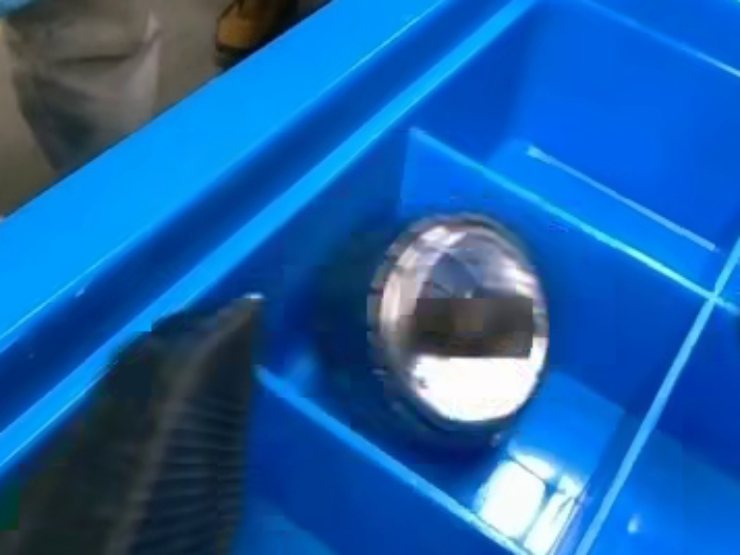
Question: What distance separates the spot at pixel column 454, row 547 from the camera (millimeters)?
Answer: Around 119 millimeters.

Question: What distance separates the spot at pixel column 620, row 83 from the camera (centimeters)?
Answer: Around 18.2 centimeters.

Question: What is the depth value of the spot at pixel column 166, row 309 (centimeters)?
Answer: Around 11.8 centimeters.

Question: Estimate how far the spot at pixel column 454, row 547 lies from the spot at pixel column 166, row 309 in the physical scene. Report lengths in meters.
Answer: Around 0.054 meters.

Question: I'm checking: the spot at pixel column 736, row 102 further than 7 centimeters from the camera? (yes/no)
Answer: Yes.

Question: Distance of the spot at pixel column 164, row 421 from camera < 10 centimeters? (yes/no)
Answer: Yes.

